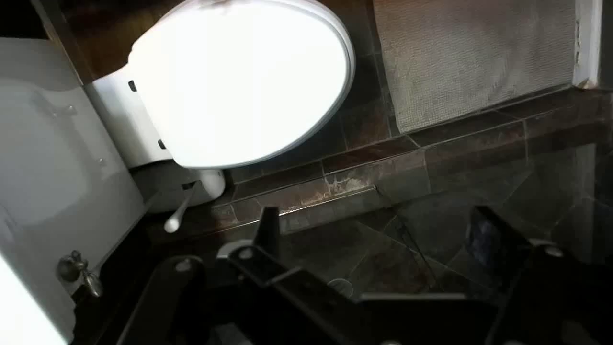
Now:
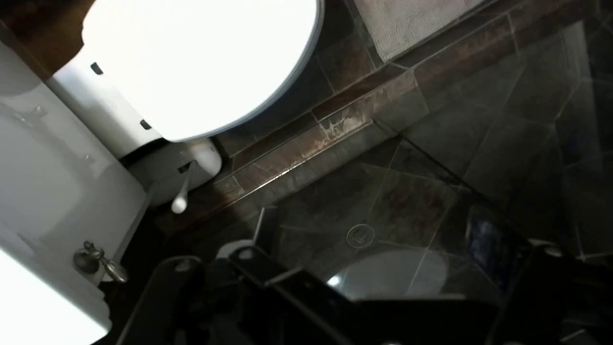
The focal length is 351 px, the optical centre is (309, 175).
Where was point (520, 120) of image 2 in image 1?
[518, 220]
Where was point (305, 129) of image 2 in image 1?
[311, 179]
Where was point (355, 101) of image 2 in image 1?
[362, 165]
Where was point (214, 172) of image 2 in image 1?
[215, 196]
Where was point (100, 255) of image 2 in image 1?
[83, 267]
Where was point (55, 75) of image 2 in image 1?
[94, 83]
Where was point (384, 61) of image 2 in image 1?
[400, 132]
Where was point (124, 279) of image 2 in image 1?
[98, 293]
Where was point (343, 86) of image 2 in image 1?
[357, 146]
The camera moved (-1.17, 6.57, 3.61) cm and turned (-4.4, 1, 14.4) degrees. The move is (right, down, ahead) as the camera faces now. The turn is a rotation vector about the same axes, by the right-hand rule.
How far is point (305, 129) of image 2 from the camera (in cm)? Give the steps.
In image 1: (311, 179)
Lens distortion: small
Corrected for the turn = (311, 179) rotated by (4.4, -1, -14.4) degrees = (302, 152)
Parallax in y = 152 − 129 = 23 px
Pixels from centre = 152 − 175 = -23 px
Depth = (focal length × move down − pixels from centre × move ahead) / parallax = (351 × 6.57 − (-23) × 3.61) / 23 = (2306.07 − (-83.03)) / 23 = 2389.1 / 23 = 103.9 cm
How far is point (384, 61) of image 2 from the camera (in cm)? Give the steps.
In image 1: (400, 132)
Lens distortion: small
Corrected for the turn = (400, 132) rotated by (4.4, -1, -14.4) degrees = (378, 84)
Parallax in y = 84 − 61 = 23 px
Pixels from centre = 84 − 175 = -91 px
Depth = (focal length × move down − pixels from centre × move ahead) / parallax = (351 × 6.57 − (-91) × 3.61) / 23 = (2306.07 − (-328.51)) / 23 = 2634.58 / 23 = 114.5 cm
